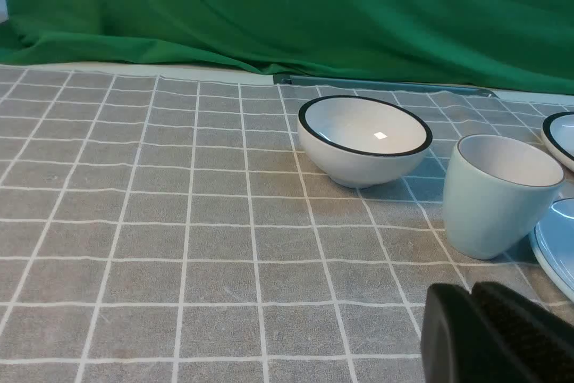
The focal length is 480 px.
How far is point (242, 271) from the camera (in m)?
0.32
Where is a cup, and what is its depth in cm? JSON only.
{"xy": [500, 197], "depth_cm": 31.7}
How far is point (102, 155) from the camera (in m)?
0.42
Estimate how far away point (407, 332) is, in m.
0.30
